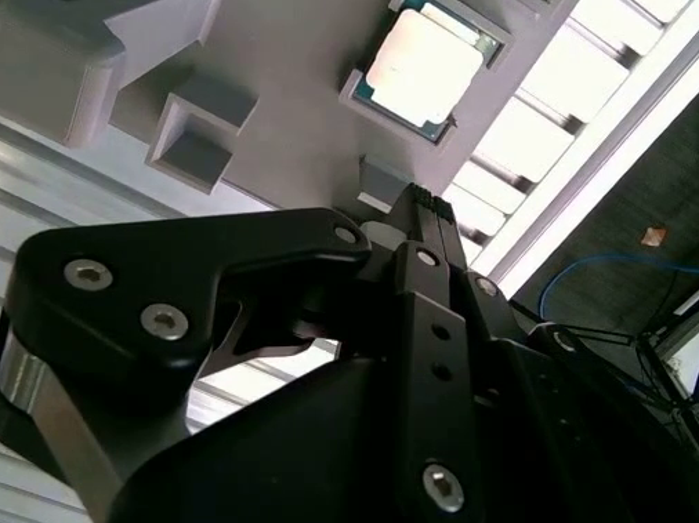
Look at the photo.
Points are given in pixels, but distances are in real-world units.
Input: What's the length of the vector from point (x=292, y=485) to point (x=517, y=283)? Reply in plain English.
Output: The distance of point (x=292, y=485) from point (x=517, y=283) is about 288 millimeters.
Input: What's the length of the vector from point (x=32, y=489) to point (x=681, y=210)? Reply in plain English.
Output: The distance of point (x=32, y=489) from point (x=681, y=210) is about 1323 millimeters.
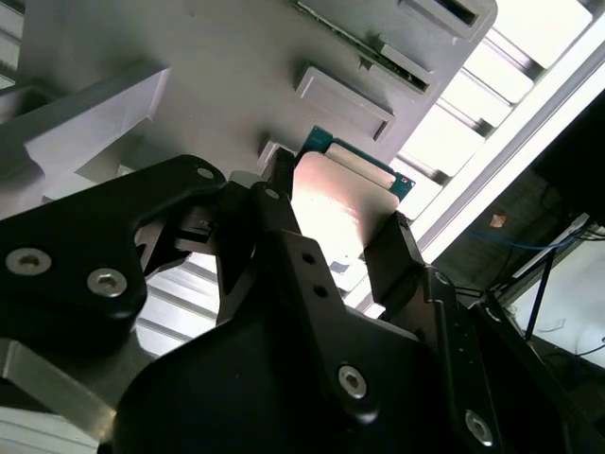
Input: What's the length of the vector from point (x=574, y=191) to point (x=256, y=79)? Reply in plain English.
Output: The distance of point (x=574, y=191) from point (x=256, y=79) is about 1076 millimeters.
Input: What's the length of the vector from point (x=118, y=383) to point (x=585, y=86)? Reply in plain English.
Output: The distance of point (x=118, y=383) from point (x=585, y=86) is about 272 millimeters.
